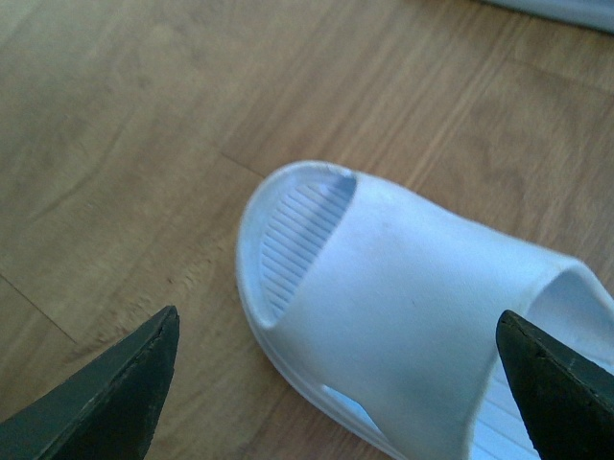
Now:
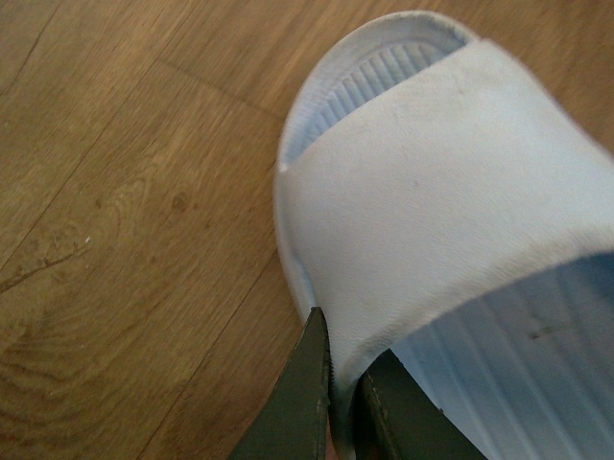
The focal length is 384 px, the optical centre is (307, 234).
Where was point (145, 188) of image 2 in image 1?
[211, 269]
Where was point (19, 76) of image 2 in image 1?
[102, 163]
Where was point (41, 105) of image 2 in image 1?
[120, 190]
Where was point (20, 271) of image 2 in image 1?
[100, 338]
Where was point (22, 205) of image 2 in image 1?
[103, 278]
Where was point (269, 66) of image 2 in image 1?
hidden
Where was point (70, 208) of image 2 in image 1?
[145, 283]
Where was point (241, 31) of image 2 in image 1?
[294, 134]
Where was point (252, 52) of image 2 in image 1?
[304, 153]
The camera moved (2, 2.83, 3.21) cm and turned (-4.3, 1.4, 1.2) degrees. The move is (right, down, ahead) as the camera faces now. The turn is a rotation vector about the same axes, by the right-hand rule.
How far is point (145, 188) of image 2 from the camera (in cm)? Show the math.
Same point in image 1: (211, 269)
Lens distortion: small
With the camera's turn undone = (211, 269) rotated by (4.3, -1.4, -1.2) degrees = (202, 242)
Disparity in x = 202 − 145 = 57 px
Pixels from centre = 202 − 307 = -105 px
Depth = (focal length × move right − pixels from centre × move ahead) ÷ disparity = (384 × 2 − (-105) × 3.21) ÷ 57 = (768 − (-337.05)) ÷ 57 = 1105.05 ÷ 57 = 19.4 cm
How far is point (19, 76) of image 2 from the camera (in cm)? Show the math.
Same point in image 1: (102, 163)
Lens distortion: small
With the camera's turn undone = (102, 163) rotated by (4.3, -1.4, -1.2) degrees = (84, 136)
Disparity in x = 84 − 19 = 65 px
Pixels from centre = 84 − 307 = -223 px
Depth = (focal length × move right − pixels from centre × move ahead) ÷ disparity = (384 × 2 − (-223) × 3.21) ÷ 65 = (768 − (-715.83)) ÷ 65 = 1483.83 ÷ 65 = 22.8 cm
